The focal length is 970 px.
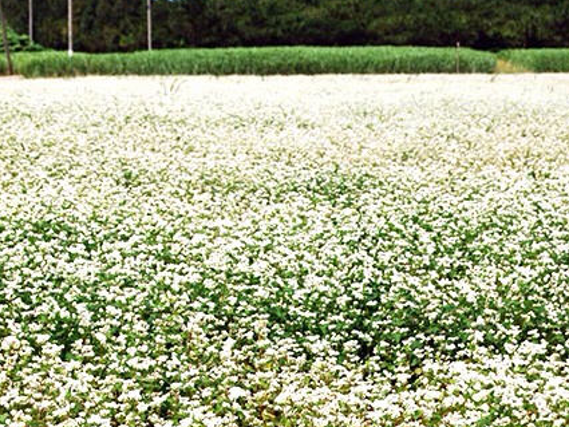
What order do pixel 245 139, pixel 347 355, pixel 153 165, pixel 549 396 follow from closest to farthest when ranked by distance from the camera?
1. pixel 549 396
2. pixel 347 355
3. pixel 153 165
4. pixel 245 139

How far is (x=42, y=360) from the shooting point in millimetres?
7586

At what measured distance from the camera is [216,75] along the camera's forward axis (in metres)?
46.3

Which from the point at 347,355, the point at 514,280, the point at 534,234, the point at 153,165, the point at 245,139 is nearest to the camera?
the point at 347,355

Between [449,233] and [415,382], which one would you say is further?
[449,233]

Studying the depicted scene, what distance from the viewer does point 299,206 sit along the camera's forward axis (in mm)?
13413

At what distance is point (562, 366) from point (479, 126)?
49.5 feet

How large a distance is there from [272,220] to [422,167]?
5592 millimetres

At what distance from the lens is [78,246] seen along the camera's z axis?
10.6m

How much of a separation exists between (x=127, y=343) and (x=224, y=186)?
21.9ft

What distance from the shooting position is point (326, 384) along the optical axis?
304 inches

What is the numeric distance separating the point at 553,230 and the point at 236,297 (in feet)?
15.4

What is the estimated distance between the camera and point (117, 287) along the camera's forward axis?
931 cm

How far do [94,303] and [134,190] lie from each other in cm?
522

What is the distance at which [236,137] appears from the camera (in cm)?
1996

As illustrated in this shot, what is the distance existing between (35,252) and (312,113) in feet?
50.2

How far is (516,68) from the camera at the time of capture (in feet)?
180

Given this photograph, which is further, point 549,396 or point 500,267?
point 500,267

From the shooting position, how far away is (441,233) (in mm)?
11795

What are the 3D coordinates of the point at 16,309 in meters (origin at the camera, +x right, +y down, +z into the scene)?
(-2.49, 0.90, 8.94)

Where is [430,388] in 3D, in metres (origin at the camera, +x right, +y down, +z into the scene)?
(1.12, 1.34, 7.48)

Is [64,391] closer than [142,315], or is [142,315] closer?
[64,391]

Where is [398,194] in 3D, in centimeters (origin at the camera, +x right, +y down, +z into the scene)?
(163, -27, 1405)
